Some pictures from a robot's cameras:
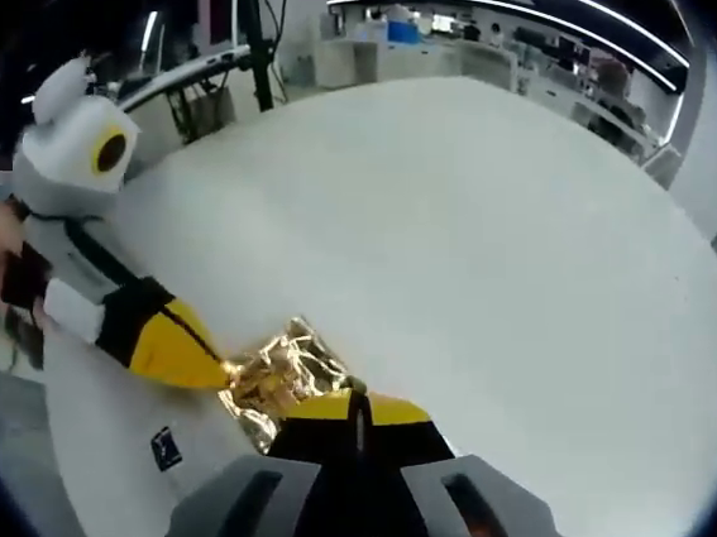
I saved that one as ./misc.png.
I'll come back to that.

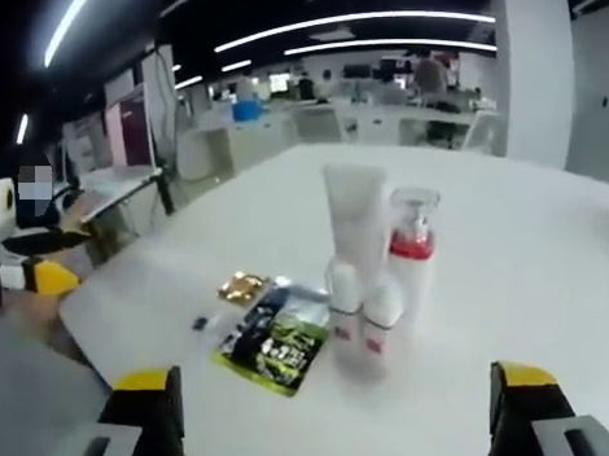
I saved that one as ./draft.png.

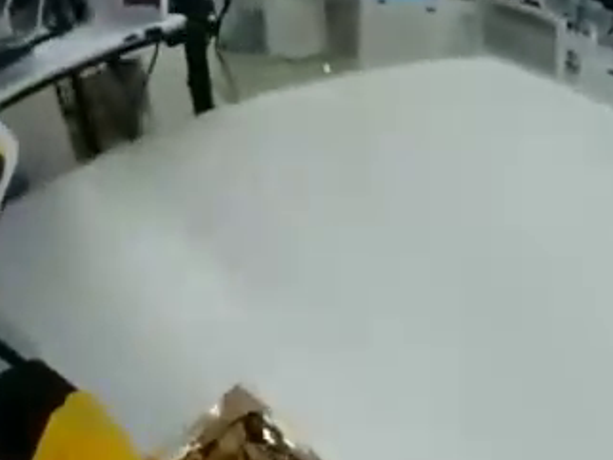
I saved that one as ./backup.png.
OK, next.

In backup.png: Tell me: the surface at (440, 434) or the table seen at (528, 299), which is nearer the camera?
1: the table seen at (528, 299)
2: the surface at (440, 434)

2: the surface at (440, 434)

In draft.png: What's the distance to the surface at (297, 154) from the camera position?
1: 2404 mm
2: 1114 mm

2: 1114 mm

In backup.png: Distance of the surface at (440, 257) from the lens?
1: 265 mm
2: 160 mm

1: 265 mm

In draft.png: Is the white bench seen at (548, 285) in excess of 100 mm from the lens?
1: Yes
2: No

1: Yes

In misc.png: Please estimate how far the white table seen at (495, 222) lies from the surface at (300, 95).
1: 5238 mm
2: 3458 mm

2: 3458 mm

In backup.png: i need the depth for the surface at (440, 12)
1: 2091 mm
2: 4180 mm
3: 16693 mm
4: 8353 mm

1: 2091 mm

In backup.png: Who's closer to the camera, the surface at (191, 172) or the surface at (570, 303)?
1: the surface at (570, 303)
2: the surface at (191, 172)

1: the surface at (570, 303)

